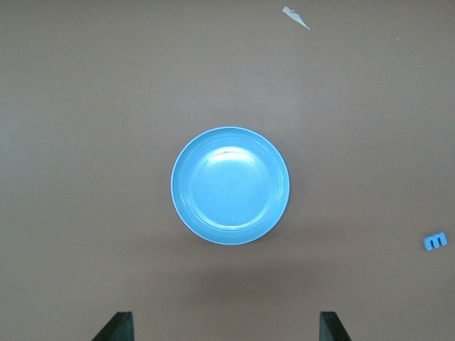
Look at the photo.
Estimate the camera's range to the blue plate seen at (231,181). 54.5 cm.
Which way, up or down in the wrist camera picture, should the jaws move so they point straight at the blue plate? Up.
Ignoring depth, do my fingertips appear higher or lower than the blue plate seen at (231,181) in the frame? Lower.
